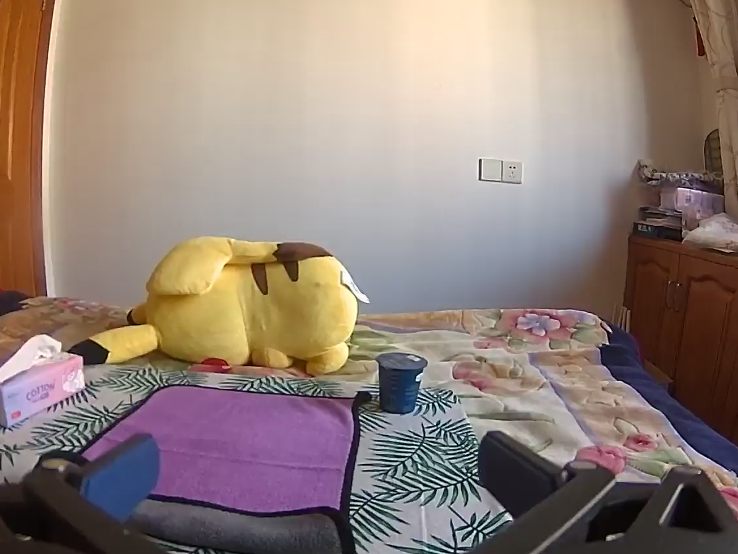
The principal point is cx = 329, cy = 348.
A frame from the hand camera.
Provide the 3D position vector of the dark blue cup in the camera's frame, axes x right, y up, z backward, in m. (0.098, -0.059, -0.604)
The camera defines the axes x right, y up, z backward. What's the position of the yellow plush toy relative to it in m? (-0.147, 0.035, -0.827)
